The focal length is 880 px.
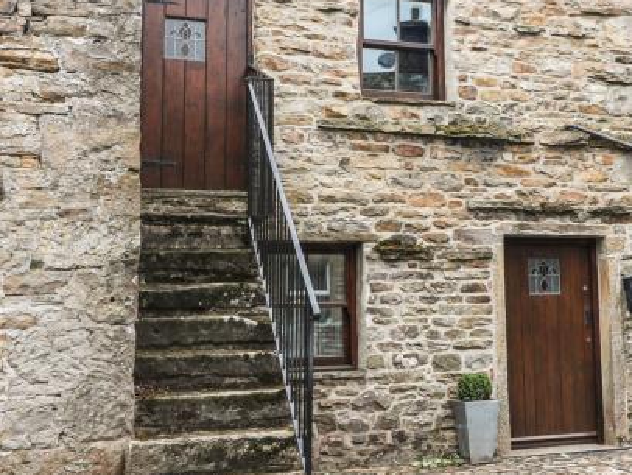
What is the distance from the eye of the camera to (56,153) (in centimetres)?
569

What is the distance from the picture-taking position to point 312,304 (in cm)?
519

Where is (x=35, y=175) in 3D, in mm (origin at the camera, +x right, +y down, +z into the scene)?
(-1751, -396, 5652)

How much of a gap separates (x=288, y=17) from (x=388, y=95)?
1.20 meters

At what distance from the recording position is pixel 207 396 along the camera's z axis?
5.72 metres

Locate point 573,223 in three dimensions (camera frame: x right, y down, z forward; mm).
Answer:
(2561, -136, 8548)

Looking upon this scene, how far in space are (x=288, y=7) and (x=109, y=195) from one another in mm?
3070

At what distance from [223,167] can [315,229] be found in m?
0.99

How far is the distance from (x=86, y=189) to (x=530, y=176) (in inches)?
178

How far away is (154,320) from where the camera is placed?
242 inches

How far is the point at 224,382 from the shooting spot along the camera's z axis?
5973 millimetres

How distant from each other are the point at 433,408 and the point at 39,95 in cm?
445

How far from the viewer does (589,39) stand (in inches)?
346

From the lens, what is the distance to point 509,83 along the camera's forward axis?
8.51 metres

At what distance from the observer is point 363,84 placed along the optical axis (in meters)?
8.31

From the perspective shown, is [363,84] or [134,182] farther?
[363,84]

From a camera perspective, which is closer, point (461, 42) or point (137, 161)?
point (137, 161)

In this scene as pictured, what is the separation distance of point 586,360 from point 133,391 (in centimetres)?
498

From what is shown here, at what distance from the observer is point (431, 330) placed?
26.7 ft

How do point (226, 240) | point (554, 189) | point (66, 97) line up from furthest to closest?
point (554, 189), point (226, 240), point (66, 97)

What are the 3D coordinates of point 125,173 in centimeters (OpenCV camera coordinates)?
(-122, -42, 578)

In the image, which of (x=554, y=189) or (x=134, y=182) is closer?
(x=134, y=182)

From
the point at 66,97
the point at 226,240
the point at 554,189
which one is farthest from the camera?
the point at 554,189
